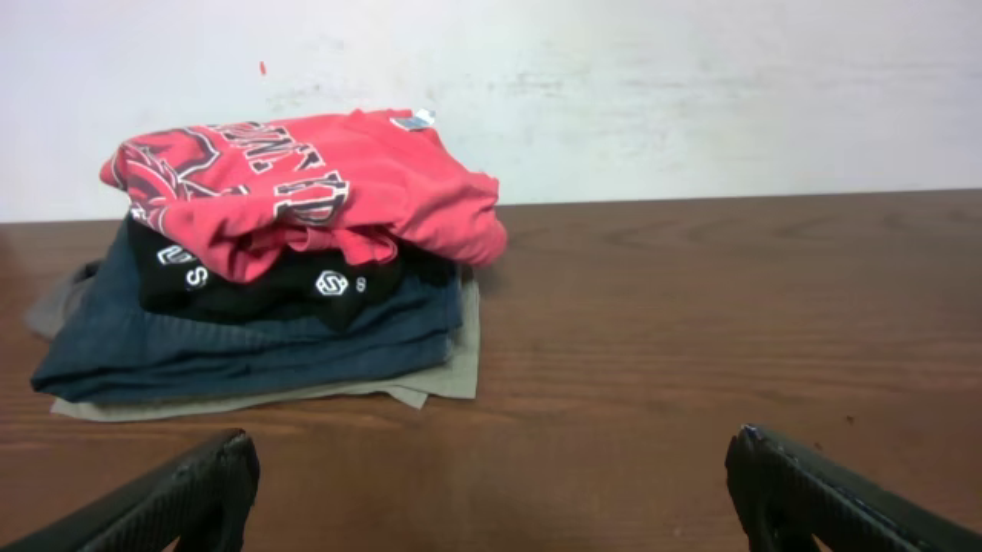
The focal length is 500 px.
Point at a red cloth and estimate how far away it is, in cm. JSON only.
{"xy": [326, 181], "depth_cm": 30.8}
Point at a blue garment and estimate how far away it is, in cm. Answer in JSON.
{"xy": [131, 354], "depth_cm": 28.3}
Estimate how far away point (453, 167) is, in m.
0.386
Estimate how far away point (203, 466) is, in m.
0.077
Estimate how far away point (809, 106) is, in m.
0.577
